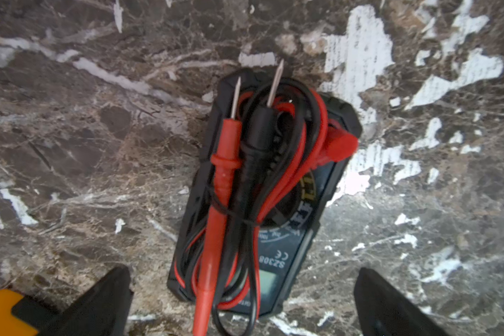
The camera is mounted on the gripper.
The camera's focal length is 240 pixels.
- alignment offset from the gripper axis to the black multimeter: Right 0.023 metres / up 0.006 metres.
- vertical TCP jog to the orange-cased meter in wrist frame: Down 0.065 metres.
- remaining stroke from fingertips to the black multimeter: 0.023 metres.
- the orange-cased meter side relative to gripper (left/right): Left.
